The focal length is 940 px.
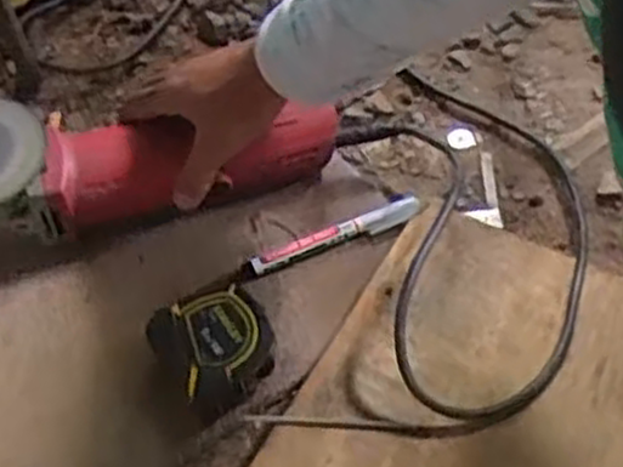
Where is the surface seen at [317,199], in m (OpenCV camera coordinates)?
(0.005, -0.025, 0.701)

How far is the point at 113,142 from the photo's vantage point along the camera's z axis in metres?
0.663

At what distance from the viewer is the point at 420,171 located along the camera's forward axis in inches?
29.19

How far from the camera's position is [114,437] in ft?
1.972

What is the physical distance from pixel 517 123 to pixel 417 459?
328 millimetres

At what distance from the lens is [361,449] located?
558mm

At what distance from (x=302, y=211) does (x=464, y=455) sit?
22.7cm

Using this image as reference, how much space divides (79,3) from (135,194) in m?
0.293

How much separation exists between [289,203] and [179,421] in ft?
0.618

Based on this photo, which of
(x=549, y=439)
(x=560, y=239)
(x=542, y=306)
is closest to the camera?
(x=549, y=439)

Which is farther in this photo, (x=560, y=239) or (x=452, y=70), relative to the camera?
(x=452, y=70)

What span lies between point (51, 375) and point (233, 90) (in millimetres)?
226

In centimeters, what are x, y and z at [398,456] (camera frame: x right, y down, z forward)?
(5.2, 13.2, 55.3)

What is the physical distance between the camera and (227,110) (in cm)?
63.6

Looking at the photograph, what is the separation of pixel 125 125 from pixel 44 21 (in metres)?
0.231

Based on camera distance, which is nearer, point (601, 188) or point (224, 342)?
point (224, 342)

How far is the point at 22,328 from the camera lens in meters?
0.652

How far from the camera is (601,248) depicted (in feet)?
2.239

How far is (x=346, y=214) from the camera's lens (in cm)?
70.4

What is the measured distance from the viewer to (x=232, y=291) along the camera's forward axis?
2.003 ft

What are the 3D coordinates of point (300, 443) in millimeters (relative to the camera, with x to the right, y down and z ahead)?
(-6, 127, 563)

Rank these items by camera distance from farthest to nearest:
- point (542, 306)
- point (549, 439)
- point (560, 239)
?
point (560, 239) > point (542, 306) > point (549, 439)

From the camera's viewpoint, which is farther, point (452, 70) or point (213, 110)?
point (452, 70)
